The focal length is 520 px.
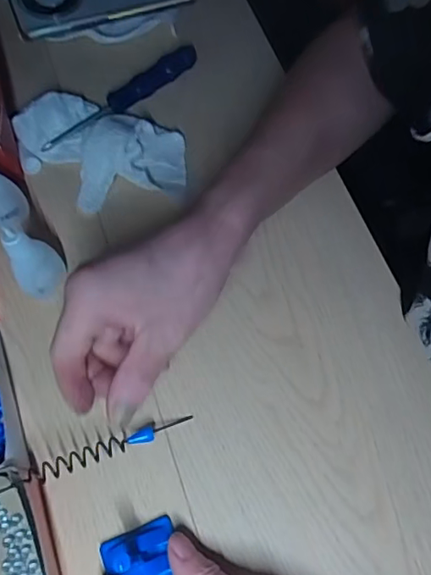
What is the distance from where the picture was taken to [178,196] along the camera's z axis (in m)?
0.421

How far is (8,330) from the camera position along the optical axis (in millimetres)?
389

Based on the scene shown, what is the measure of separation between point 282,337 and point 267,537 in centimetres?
13.3

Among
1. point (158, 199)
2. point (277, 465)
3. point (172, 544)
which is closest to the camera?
point (172, 544)

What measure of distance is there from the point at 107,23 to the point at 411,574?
0.505 m

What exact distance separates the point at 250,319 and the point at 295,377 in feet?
0.175

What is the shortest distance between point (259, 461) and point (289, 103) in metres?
0.245

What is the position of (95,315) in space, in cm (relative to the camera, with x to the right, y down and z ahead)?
(-6.5, 1.6, 29.0)

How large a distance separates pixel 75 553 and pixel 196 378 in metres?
0.130

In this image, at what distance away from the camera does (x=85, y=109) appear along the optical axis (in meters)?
0.458

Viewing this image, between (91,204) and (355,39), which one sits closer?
(355,39)

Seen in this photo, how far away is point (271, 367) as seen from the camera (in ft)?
1.189

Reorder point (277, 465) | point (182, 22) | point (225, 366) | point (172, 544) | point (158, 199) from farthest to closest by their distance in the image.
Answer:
1. point (182, 22)
2. point (158, 199)
3. point (225, 366)
4. point (277, 465)
5. point (172, 544)

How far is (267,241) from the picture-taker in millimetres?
396

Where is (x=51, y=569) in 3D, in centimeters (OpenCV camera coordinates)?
(-9.7, 16.7, 30.5)

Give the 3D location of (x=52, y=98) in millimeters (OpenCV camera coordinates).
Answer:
(-131, -152, 450)

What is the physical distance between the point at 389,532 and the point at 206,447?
12.7 cm

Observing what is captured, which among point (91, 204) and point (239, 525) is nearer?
point (239, 525)

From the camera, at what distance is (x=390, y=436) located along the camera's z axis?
1.088 feet

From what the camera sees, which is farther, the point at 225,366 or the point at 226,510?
the point at 225,366

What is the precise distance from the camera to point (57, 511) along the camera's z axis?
1.049 feet

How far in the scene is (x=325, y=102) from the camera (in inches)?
13.82

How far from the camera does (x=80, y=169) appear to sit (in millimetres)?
442
